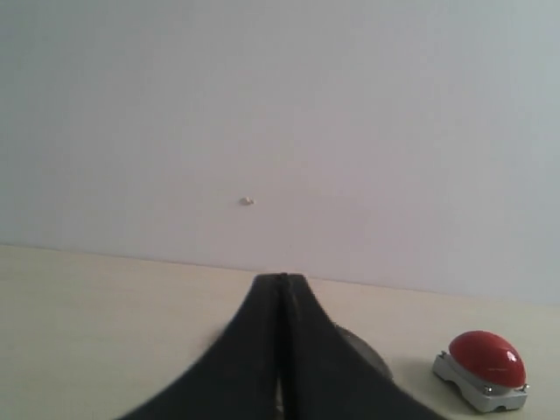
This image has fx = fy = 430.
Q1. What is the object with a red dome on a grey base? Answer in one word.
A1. Button

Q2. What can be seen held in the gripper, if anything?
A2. Nothing that can be seen

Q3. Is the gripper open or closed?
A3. The gripper looks closed.

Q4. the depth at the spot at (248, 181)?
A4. approximately 706 mm

